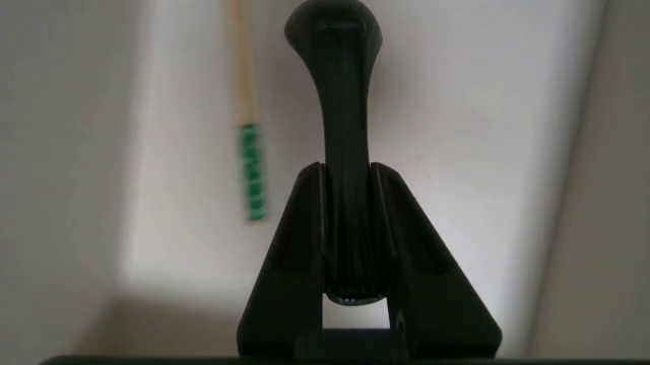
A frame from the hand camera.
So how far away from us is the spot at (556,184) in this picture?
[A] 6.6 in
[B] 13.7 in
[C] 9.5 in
C
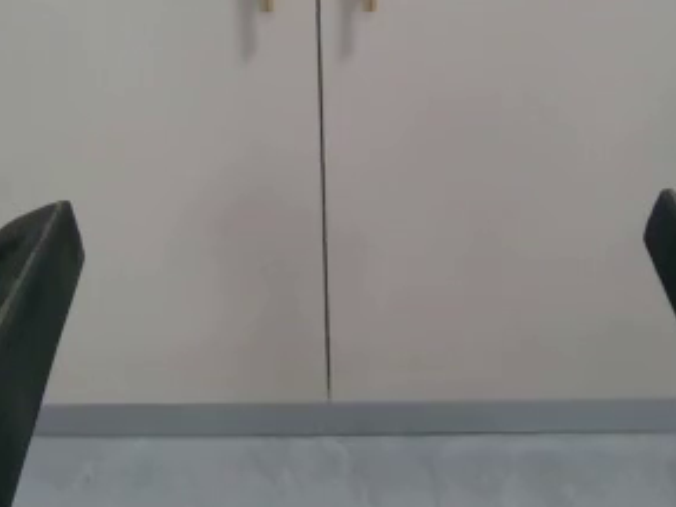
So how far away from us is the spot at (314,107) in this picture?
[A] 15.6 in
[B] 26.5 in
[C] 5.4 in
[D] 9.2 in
B
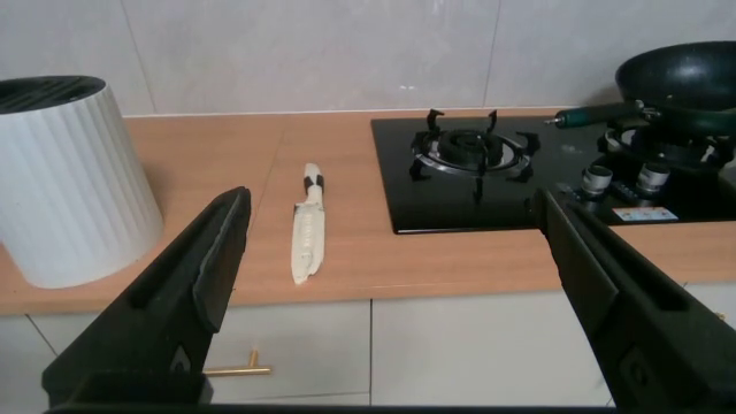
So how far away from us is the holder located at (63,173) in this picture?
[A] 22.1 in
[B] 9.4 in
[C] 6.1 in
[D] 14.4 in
D
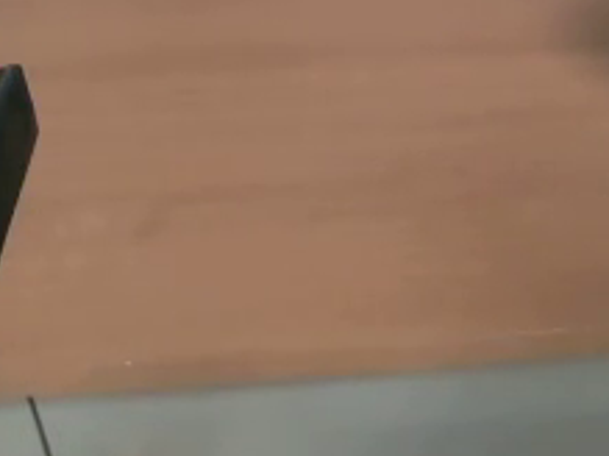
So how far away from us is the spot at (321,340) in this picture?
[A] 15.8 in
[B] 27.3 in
A
